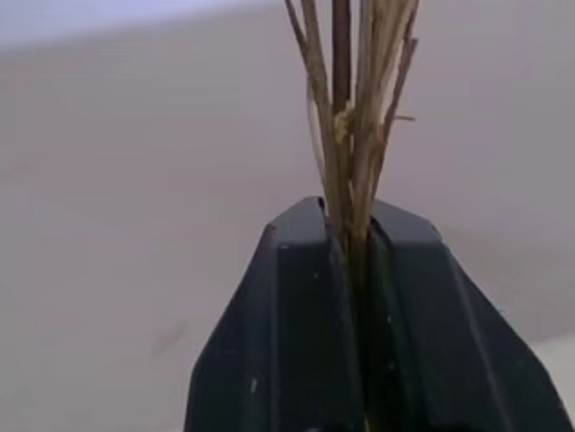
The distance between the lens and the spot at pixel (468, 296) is 75 mm.
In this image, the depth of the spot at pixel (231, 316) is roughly 74 mm.
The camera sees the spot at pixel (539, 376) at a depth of 70 mm.
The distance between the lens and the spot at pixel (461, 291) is 75 mm.
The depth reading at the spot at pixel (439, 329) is 71 mm.
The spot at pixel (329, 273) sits 76 mm from the camera.
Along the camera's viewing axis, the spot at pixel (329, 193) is 90 mm out.
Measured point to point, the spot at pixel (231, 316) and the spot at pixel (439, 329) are 21 mm apart.
